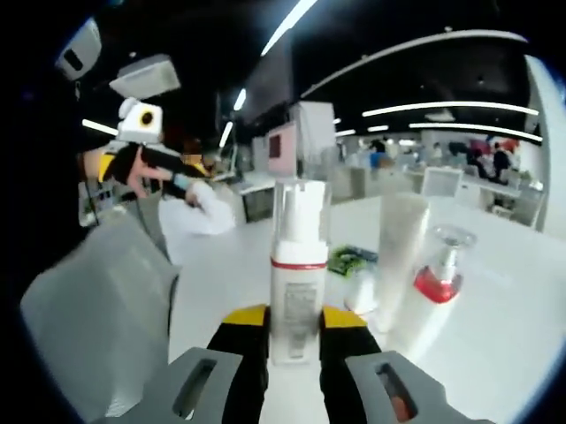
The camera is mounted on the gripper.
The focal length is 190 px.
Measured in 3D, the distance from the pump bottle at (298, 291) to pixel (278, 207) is 4.2 cm.
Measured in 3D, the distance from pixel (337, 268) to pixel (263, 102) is 76.5 cm.
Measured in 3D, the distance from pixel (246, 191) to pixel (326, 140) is 425.0 cm.
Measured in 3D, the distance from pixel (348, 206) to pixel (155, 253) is 73.0 cm.
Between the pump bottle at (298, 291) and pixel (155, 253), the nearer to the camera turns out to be the pump bottle at (298, 291).
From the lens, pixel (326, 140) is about 434.8 cm away.
